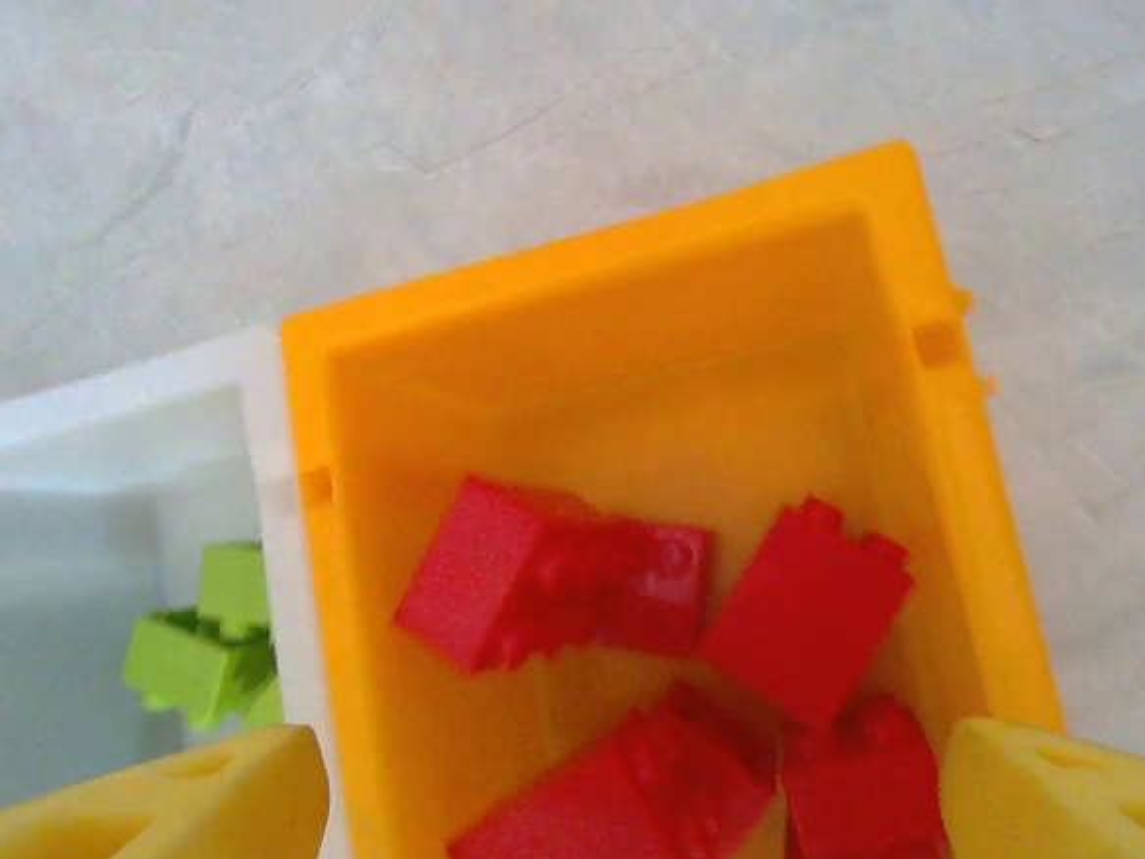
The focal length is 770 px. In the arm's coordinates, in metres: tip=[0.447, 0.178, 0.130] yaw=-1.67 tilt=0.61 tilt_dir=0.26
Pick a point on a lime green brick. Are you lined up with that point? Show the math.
Lime green brick: at (232, 597)
Where the gripper would land if lowered vertically: (712, 672)
Error right in the image ≈ -0.126 m
Error up in the image ≈ 0.016 m
Image right, in the arm's axes = (cos(yaw), sin(yaw)) = (cos(-1.67), sin(-1.67)) = (-0.099, -0.995)
Image up, in the arm's axes = (-sin(yaw), cos(yaw)) = (0.995, -0.099)
Move = error right × image right + error up × image up = -0.126 × (-0.099, -0.995) + 0.016 × (0.995, -0.099) = (0.028, 0.124) m
Target = tip + move = (0.447, 0.178) + (0.028, 0.124) = (0.475, 0.302) m
Distance to move = √(0.028² + 0.124²) = 0.127 m
Lined up (within 0.02 m)? 0.127 ≥ 0.02, so no
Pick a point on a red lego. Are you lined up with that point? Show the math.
Red lego: at (798, 628)
Where the gripper would land if lowered vertically: (712, 672)
Error right in the image ≈ 0.018 m
Error up in the image ≈ 0.010 m
Image right, in the arm's axes = (cos(yaw), sin(yaw)) = (cos(-1.67), sin(-1.67)) = (-0.099, -0.995)
Image up, in the arm's axes = (-sin(yaw), cos(yaw)) = (0.995, -0.099)
Move = error right × image right + error up × image up = 0.018 × (-0.099, -0.995) + 0.010 × (0.995, -0.099) = (0.008, -0.019) m
Target = tip + move = (0.447, 0.178) + (0.008, -0.019) = (0.455, 0.159) m
Distance to move = √(0.008² + (-0.019)²) = 0.021 m
Lined up (within 0.02 m)? 0.021 ≥ 0.02, so no
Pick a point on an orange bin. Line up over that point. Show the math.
Orange bin: at (738, 353)
Where the gripper would land if lowered vertically: (712, 672)
Error right in the image ≈ 0.004 m
Error up in the image ≈ 0.077 m
Image right, in the arm's axes = (cos(yaw), sin(yaw)) = (cos(-1.67), sin(-1.67)) = (-0.099, -0.995)
Image up, in the arm's axes = (-sin(yaw), cos(yaw)) = (0.995, -0.099)
Move = error right × image right + error up × image up = 0.004 × (-0.099, -0.995) + 0.077 × (0.995, -0.099) = (0.076, -0.012) m
Target = tip + move = (0.447, 0.178) + (0.076, -0.012) = (0.523, 0.166) m
Distance to move = √(0.076² + (-0.012)²) = 0.077 m
Lined up to begin with (within 0.02 m)? 0.077 ≥ 0.02, so no
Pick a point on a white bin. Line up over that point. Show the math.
White bin: at (138, 465)
Where the gripper would land if lowered vertically: (712, 672)
Error right in the image ≈ -0.151 m
Error up in the image ≈ 0.050 m
Image right, in the arm's axes = (cos(yaw), sin(yaw)) = (cos(-1.67), sin(-1.67)) = (-0.099, -0.995)
Image up, in the arm's axes = (-sin(yaw), cos(yaw)) = (0.995, -0.099)
Move = error right × image right + error up × image up = -0.151 × (-0.099, -0.995) + 0.050 × (0.995, -0.099) = (0.065, 0.145) m
Target = tip + move = (0.447, 0.178) + (0.065, 0.145) = (0.512, 0.323) m
Distance to move = √(0.065² + 0.145²) = 0.159 m
Lined up to begin with (within 0.02 m)? 0.159 ≥ 0.02, so no
